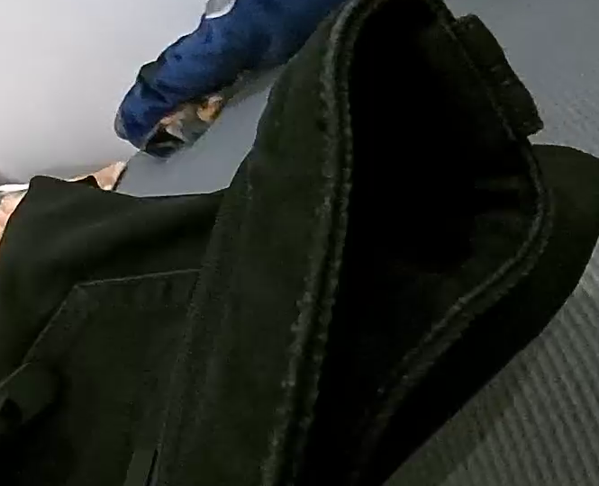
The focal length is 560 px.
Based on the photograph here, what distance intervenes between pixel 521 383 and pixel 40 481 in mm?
185

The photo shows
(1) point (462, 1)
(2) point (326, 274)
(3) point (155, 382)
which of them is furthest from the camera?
(1) point (462, 1)

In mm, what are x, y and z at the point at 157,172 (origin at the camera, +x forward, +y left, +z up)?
(624, 161, 83)

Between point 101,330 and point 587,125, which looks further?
point 587,125

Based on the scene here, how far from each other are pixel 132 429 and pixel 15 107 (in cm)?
82.6

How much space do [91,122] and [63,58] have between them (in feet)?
0.465

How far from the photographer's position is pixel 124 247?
209 mm

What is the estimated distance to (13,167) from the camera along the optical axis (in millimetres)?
1000

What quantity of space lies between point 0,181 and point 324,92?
1.161 metres

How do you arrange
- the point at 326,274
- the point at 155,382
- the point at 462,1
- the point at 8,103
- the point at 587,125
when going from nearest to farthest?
the point at 326,274, the point at 155,382, the point at 587,125, the point at 462,1, the point at 8,103

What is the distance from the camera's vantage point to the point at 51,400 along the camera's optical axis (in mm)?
189

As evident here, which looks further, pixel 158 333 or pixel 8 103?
pixel 8 103

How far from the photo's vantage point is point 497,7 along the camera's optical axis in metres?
0.317

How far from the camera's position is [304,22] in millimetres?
433

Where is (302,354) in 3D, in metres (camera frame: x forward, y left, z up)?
(0.070, 0.000, -0.014)

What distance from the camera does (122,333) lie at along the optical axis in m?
0.192

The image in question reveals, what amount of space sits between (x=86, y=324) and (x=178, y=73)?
0.396m

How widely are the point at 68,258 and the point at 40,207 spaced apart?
0.128 feet

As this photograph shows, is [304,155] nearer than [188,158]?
Yes

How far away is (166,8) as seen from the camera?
603 millimetres

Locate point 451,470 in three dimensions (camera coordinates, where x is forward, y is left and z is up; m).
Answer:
(0.194, -0.060, -0.083)

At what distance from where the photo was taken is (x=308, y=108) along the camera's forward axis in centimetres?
8.3

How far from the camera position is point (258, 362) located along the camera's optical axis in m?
0.073
